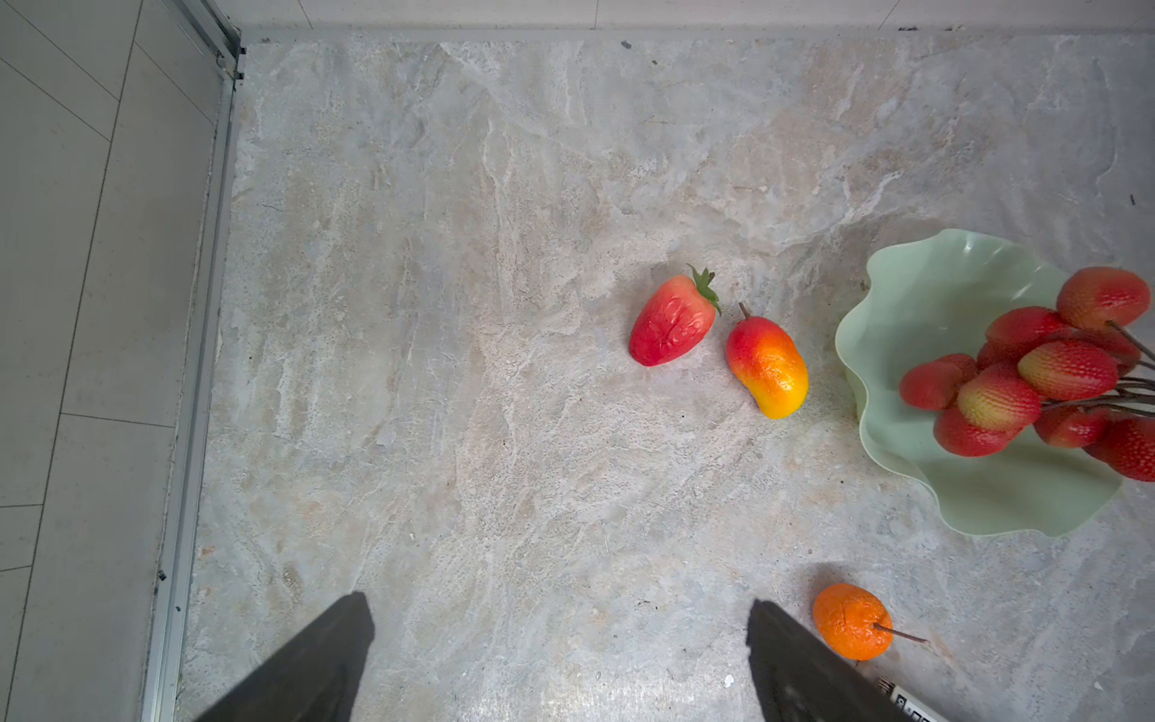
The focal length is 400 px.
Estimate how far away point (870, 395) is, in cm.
35.8
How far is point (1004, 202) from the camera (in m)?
0.41
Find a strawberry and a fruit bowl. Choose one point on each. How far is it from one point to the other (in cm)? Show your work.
Strawberry: pixel (675, 319), depth ≈ 32.8 cm
Fruit bowl: pixel (952, 279), depth ≈ 36.8 cm
Difference across the image ≈ 26.7 cm
Depth difference = 36.8 − 32.8 = 4.0 cm
Distance = √(difference across the image² + depth difference²) = √(26.7² + 4.0²) = 27.0 cm
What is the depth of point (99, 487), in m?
0.30
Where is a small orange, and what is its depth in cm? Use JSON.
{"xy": [848, 610], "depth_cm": 30.5}
